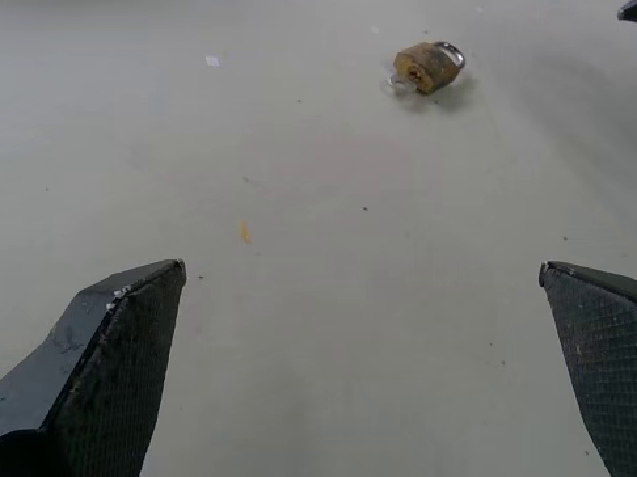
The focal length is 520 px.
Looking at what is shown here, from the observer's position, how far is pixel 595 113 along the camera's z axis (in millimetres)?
271

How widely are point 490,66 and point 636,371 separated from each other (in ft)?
0.739

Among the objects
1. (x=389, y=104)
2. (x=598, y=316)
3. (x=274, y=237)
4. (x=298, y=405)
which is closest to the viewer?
(x=598, y=316)

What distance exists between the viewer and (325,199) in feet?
0.576

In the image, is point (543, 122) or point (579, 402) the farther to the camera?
point (543, 122)

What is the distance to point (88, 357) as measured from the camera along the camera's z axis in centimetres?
6.3

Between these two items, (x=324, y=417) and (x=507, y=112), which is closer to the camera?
(x=324, y=417)

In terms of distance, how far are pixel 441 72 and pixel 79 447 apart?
223mm

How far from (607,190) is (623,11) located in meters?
0.098

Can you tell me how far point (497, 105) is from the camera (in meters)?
0.246

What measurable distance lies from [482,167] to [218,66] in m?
0.114

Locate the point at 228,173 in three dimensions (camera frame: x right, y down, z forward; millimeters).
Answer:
(-30, -21, 171)

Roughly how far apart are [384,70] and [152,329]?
18.4 centimetres

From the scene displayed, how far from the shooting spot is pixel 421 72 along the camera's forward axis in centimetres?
23.1

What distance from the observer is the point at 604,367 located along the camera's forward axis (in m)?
0.079

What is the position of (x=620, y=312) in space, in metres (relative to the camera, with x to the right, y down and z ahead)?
(0.044, 0.011, 0.075)

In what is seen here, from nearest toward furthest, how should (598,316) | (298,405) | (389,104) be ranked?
(598,316) → (298,405) → (389,104)

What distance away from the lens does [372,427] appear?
0.425 feet

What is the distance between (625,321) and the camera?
7.4cm

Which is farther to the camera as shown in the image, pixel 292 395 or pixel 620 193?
pixel 620 193

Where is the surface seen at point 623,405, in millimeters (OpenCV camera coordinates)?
(44, 24, 74)

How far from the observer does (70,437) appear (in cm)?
5.8

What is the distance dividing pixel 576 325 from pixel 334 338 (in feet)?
0.224
